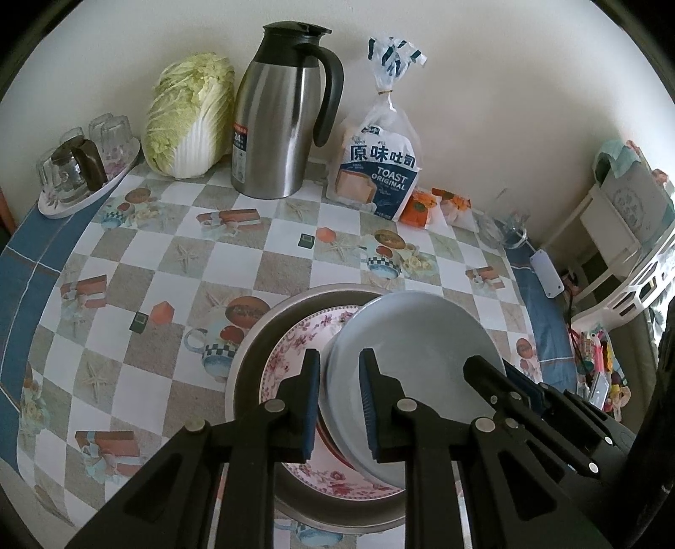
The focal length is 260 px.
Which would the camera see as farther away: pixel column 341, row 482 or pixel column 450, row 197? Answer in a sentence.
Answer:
My answer is pixel column 450, row 197.
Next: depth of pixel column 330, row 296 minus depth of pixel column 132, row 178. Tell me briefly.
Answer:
Estimated -80 mm.
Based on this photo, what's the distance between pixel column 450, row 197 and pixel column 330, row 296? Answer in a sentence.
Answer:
I'd say 374 mm.
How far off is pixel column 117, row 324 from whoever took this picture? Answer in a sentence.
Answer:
That's 219 mm.
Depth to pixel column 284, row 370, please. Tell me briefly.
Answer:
217 mm or so.
